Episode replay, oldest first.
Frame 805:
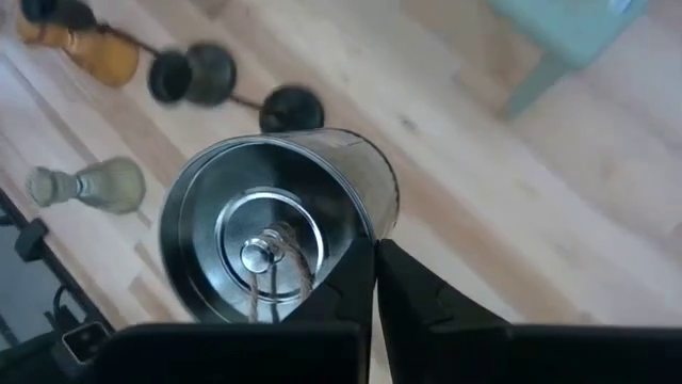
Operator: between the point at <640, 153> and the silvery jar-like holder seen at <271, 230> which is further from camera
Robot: the point at <640, 153>
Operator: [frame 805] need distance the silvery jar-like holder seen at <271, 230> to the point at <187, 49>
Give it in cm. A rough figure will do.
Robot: approximately 34 cm
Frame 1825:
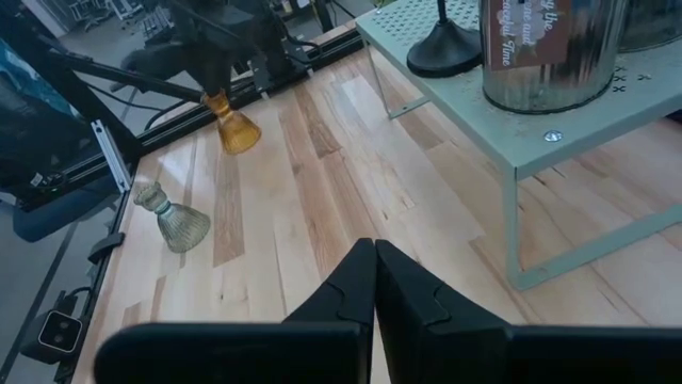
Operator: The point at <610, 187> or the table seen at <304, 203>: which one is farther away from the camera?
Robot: the table seen at <304, 203>
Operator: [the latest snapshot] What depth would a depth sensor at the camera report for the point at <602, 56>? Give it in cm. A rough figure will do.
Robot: approximately 19 cm
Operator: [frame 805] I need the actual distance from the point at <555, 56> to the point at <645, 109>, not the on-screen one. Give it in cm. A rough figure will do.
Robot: approximately 18 cm
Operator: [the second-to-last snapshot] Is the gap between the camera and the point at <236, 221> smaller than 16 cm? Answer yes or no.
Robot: yes
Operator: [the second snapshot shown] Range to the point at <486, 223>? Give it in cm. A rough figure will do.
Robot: approximately 35 cm
